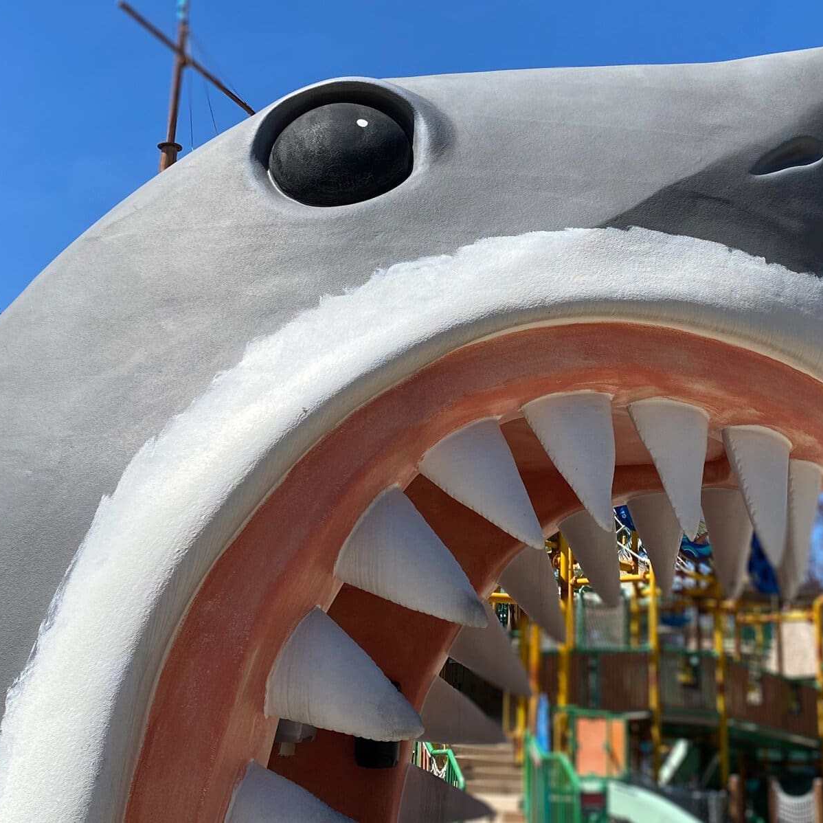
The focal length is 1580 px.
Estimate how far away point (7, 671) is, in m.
3.088
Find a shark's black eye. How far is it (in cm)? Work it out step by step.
Position in the image: (341, 155)
Endpoints: (270, 165), (411, 145)
Apparent size = √((411 − 270)² + (165 − 145)²) = 142 px
Actual size ≈ 31.7 cm
Distance from the camera = focal length × actual size ÷ apparent size = 1580 × 31.7 ÷ 142 = 352.7 cm
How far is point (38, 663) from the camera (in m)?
3.074
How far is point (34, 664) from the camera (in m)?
3.078
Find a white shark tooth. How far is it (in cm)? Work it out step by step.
Position in the image: (336, 686)
Endpoints: (279, 650), (418, 736)
Apparent size = √((418 − 279)² + (736 − 650)²) = 163 px
Actual size ≈ 33.3 cm
Distance from the camera = focal length × actual size ÷ apparent size = 1580 × 33.3 ÷ 163 = 322.8 cm
